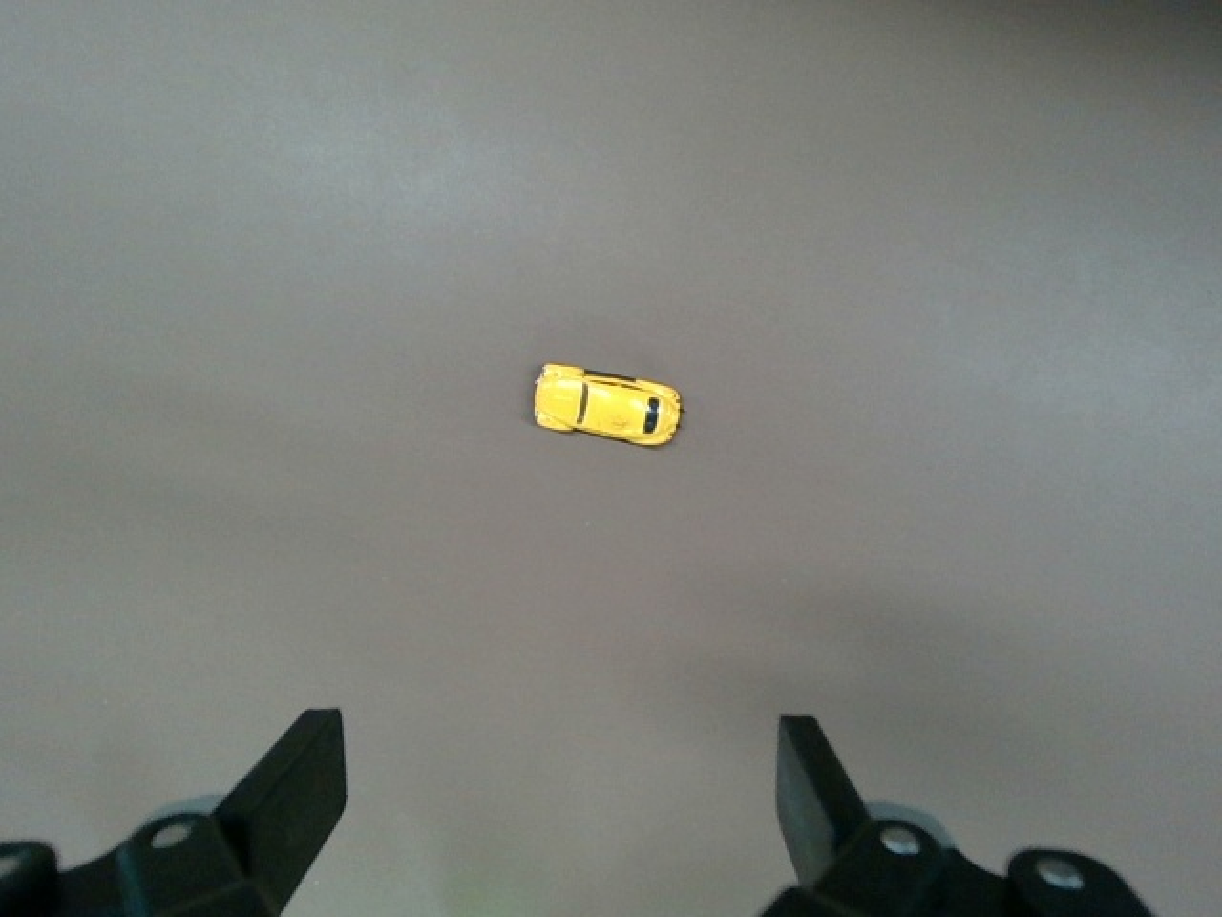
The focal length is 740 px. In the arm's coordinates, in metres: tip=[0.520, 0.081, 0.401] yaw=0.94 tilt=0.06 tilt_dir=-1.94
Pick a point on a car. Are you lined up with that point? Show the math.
Car: at (596, 402)
Spot straight below the gripper: (625, 469)
Error right in the picture ≈ -0.020 m
Error up in the picture ≈ 0.054 m
Picture right, in the arm's axes = (cos(yaw), sin(yaw)) = (cos(0.94), sin(0.94)) = (0.590, 0.808)
Picture up, in the arm's axes = (-sin(yaw), cos(yaw)) = (-0.808, 0.590)
Move = error right × picture right + error up × picture up = -0.020 × (0.590, 0.808) + 0.054 × (-0.808, 0.590) = (-0.055, 0.016) m
New position = tip + move = (0.520, 0.081) + (-0.055, 0.016) = (0.465, 0.097) m
Distance to move = √((-0.055)² + 0.016²) = 0.057 m
Lined up (within 0.02 m)? 0.057 ≥ 0.02, so no
